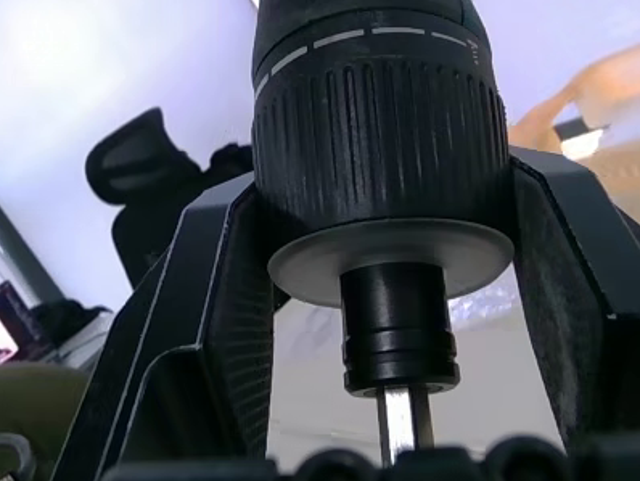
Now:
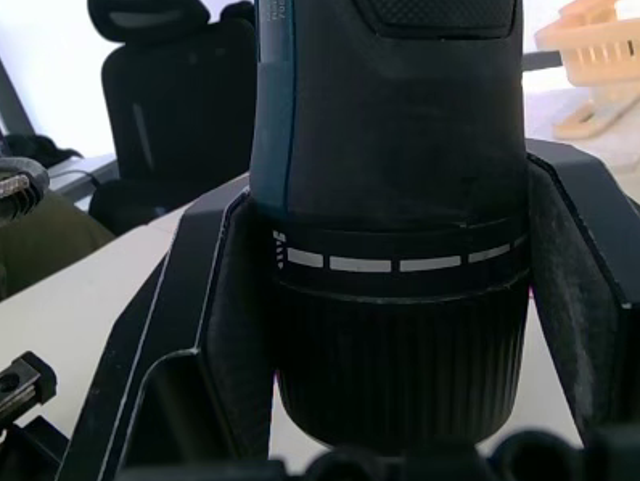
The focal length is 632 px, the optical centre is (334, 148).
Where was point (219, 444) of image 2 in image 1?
on the gripper
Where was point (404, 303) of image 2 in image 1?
moved
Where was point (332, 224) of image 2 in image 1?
moved
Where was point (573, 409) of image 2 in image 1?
on the gripper
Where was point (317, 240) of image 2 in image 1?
moved
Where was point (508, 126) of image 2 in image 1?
on the gripper
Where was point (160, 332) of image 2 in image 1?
on the gripper
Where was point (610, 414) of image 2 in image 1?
on the gripper
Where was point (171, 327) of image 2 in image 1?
on the gripper
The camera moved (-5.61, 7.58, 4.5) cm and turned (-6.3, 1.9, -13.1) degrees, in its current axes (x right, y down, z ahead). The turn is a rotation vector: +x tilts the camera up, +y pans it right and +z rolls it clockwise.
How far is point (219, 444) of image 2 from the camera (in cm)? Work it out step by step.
Same point in image 1: it moves with the camera, so can't triangulate
Depth by eye ~ 6.4 cm
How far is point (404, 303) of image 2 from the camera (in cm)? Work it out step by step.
Same point in image 1: it moved, so can't triangulate
Depth by eye ~ 7.6 cm
